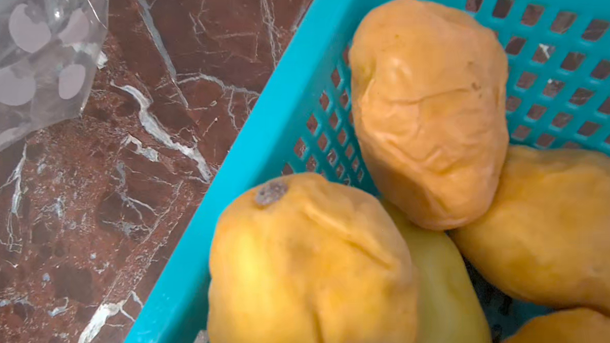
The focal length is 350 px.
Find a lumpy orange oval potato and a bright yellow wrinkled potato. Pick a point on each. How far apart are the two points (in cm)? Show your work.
Lumpy orange oval potato: pixel (426, 59), depth ≈ 11.5 cm
Bright yellow wrinkled potato: pixel (313, 290), depth ≈ 8.0 cm
Gap in the image plane ≈ 7.3 cm
Depth gap = 11.5 - 8.0 = 3.5 cm
Distance = sqrt(gap in the image plane^2 + depth gap^2) = sqrt(7.3^2 + 3.5^2) = 8.1 cm
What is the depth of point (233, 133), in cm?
24.6
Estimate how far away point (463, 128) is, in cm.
11.8
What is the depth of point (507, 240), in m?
0.143
